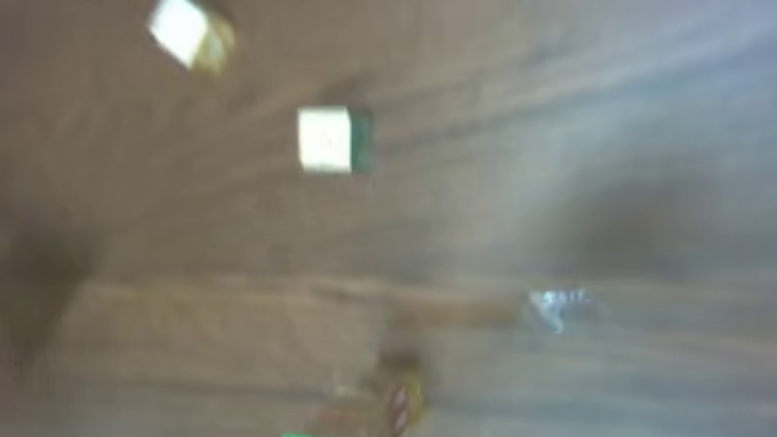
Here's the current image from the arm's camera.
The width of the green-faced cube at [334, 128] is 4.0 cm.
